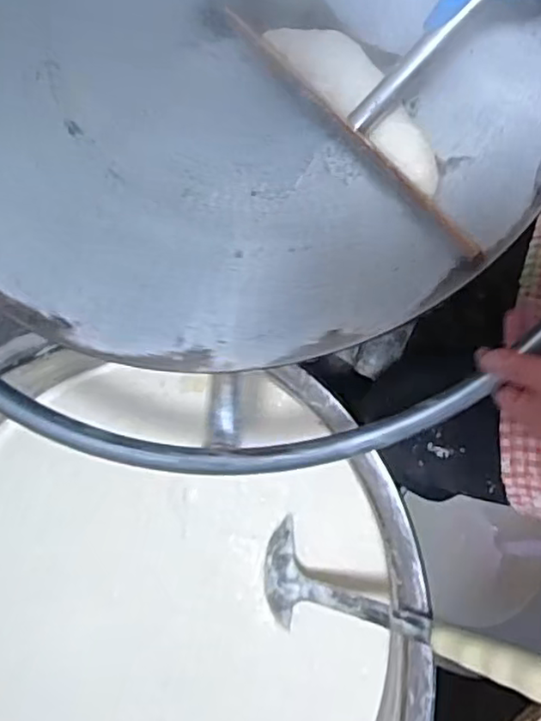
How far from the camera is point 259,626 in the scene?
0.71m

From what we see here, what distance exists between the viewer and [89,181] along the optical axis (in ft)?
1.52

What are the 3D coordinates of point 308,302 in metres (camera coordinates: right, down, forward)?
(0.027, -0.044, 0.424)

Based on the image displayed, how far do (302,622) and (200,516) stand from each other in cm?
14.2

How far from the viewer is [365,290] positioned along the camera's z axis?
41.5 cm

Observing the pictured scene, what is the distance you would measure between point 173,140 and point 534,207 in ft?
0.88

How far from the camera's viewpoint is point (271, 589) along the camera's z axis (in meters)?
0.68

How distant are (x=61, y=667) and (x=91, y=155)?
516 mm

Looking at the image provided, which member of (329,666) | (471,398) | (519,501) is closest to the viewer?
(471,398)

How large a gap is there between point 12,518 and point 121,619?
0.485 ft

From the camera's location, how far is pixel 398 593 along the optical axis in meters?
0.58

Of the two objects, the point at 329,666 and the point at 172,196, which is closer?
the point at 172,196

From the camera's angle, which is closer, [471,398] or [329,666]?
[471,398]

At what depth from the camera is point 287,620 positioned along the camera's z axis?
67.9cm

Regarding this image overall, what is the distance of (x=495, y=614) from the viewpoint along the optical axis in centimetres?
91.1

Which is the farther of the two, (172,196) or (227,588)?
(227,588)

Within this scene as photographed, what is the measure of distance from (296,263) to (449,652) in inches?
12.58

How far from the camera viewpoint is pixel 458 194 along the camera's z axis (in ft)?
1.29

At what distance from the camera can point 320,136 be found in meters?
0.41

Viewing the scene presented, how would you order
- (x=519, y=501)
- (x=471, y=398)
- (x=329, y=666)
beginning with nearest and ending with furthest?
(x=471, y=398), (x=519, y=501), (x=329, y=666)

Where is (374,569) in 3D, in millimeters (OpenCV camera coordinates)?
(112, 188, 674)

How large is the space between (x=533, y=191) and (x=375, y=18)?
0.599 feet

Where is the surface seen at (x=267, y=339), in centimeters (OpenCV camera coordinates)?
(0.1, -2.0, 42.9)
